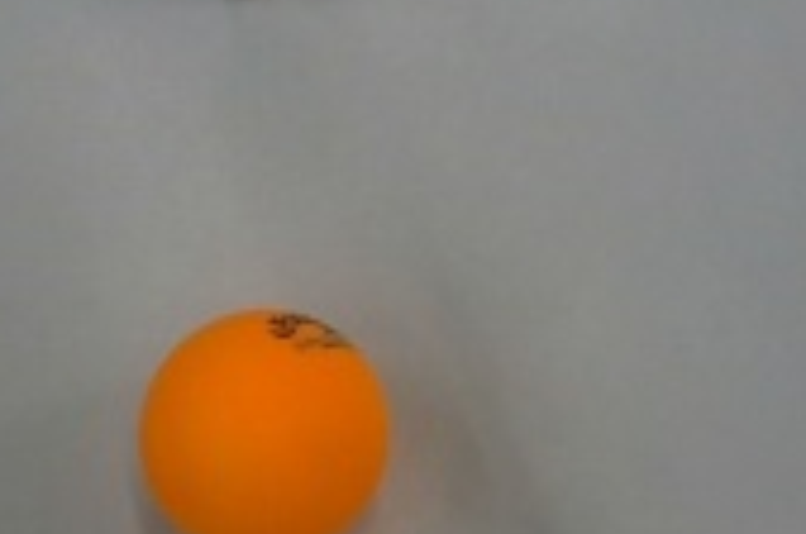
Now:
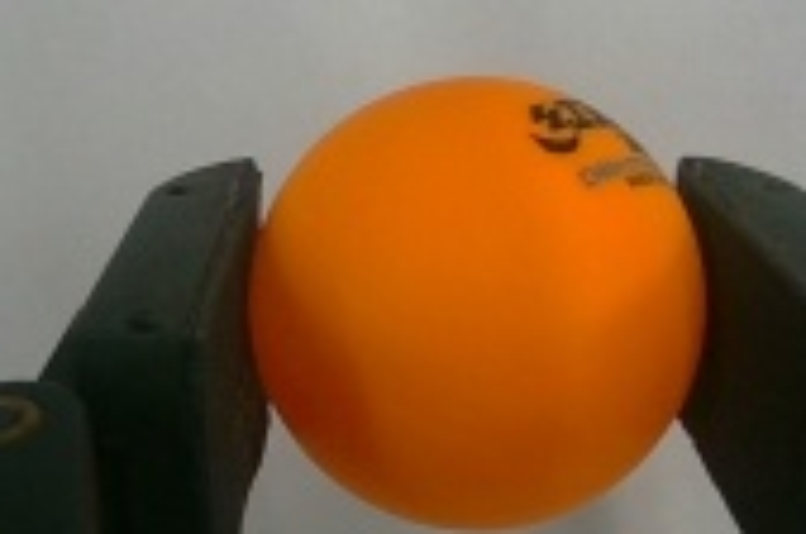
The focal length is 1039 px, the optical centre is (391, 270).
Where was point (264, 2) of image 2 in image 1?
[130, 157]
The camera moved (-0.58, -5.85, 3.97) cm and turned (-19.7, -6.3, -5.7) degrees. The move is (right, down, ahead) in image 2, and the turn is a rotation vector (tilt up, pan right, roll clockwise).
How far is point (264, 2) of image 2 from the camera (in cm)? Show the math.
Same point in image 1: (130, 157)
Lens distortion: small
With the camera's turn undone = (130, 157) rotated by (19.7, 6.3, 5.7) degrees = (261, -250)
Parallax in y = -250 - 2 = -252 px
Pixels from centre = -250 - 270 = -520 px
Depth = (focal length * move down - pixels from centre * move ahead) / parallax = (1039 * (-5.85) - (-520) * 3.97) / (-252) = (-6078.15 - (-2064.4)) / (-252) = -4013.75 / (-252) = 15.9 cm
